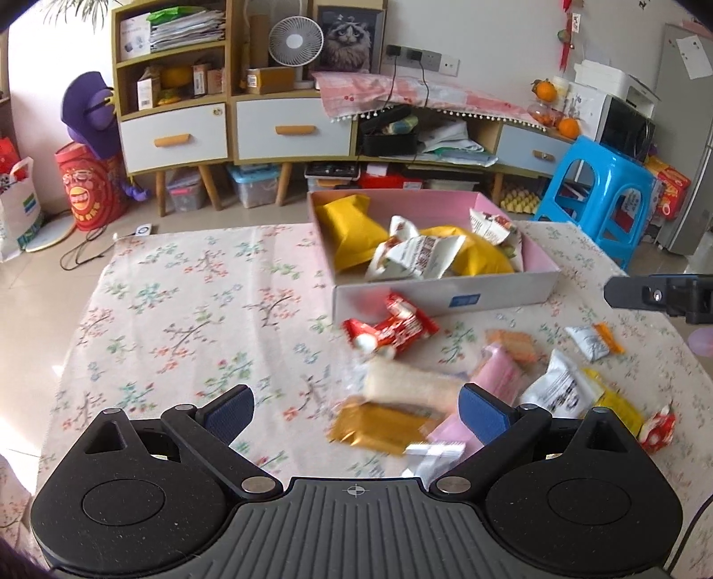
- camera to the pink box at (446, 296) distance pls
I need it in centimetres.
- about 29.5 centimetres
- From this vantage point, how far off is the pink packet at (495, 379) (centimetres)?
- about 21.9 centimetres
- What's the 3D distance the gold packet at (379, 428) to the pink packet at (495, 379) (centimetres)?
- about 8.9 centimetres
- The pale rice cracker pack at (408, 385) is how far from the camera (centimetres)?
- about 23.1 centimetres
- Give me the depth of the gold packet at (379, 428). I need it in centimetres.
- about 21.8 centimetres
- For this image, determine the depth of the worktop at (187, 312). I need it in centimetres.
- about 29.4 centimetres
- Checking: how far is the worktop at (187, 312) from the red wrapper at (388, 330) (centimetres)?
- about 19.2 centimetres
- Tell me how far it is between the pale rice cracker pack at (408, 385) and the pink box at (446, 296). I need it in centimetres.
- about 10.2 centimetres
